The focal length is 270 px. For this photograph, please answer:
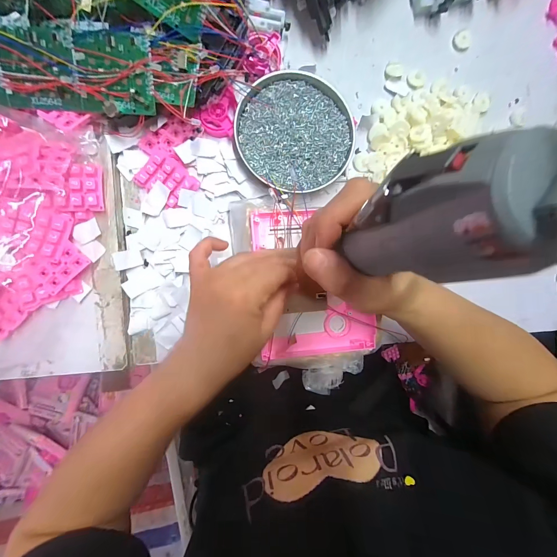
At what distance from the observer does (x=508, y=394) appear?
0.259 m

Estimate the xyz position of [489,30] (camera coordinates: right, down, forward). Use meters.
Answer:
(0.276, -0.324, 0.354)

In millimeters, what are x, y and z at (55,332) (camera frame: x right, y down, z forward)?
(-250, 61, 304)

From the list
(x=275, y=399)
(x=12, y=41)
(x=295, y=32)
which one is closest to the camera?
(x=12, y=41)

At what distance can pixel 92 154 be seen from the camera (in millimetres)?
291

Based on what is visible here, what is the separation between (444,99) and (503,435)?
47.7 cm

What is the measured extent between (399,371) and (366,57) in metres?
0.905

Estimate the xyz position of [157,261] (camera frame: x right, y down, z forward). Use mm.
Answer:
(-143, -20, 320)

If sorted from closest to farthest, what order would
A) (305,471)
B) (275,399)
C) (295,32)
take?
(305,471)
(295,32)
(275,399)

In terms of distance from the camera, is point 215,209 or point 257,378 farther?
point 257,378

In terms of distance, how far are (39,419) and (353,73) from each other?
105.4 cm

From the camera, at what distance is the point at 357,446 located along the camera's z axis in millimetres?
243

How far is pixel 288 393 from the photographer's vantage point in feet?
1.376

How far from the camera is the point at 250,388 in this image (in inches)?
16.51

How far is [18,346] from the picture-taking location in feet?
0.988

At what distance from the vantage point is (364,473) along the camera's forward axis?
0.708 feet

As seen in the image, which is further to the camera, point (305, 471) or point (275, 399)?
point (275, 399)

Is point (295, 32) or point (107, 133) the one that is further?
point (295, 32)

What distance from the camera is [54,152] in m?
0.277

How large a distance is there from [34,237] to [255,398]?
339 mm

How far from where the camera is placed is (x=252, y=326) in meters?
0.215

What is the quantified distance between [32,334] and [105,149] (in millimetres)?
220

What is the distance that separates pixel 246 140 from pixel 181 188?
9.5 cm
